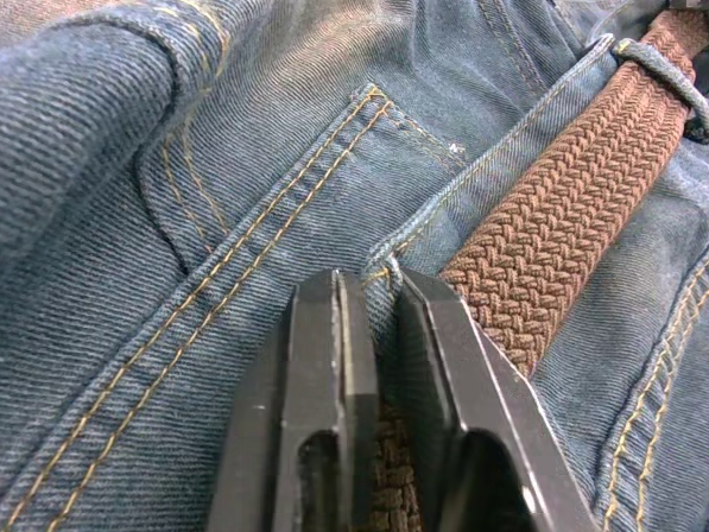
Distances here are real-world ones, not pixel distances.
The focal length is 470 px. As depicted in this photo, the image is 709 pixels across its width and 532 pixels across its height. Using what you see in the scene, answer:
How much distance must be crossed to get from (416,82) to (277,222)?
6.8 cm

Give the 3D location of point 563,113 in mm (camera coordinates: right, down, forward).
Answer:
(64, -47, 144)

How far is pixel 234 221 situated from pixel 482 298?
0.054m

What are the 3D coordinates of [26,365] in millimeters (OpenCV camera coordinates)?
(-52, 16, 72)

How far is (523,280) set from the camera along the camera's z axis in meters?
0.100

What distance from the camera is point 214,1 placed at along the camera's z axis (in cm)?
8.5

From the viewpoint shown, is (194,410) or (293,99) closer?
(194,410)

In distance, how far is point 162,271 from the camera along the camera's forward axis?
0.087 metres

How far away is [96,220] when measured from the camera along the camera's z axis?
3.26 inches

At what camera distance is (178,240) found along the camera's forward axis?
8.9 cm

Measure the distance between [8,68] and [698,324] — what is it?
158mm

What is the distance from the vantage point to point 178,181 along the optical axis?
92 millimetres

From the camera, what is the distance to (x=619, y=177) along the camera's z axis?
0.406ft

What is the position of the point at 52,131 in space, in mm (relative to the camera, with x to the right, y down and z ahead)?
(-41, -18, 62)

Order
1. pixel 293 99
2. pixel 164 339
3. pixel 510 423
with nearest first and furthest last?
pixel 510 423, pixel 164 339, pixel 293 99

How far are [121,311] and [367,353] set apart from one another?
0.045 m

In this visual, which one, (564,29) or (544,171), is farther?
(564,29)

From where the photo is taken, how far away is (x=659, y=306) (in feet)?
0.401

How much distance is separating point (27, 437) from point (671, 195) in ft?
0.566

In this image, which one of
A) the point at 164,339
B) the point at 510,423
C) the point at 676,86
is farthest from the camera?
the point at 676,86

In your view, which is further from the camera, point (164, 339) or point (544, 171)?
point (544, 171)

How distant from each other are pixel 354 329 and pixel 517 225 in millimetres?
55

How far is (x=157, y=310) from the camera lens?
0.084 meters
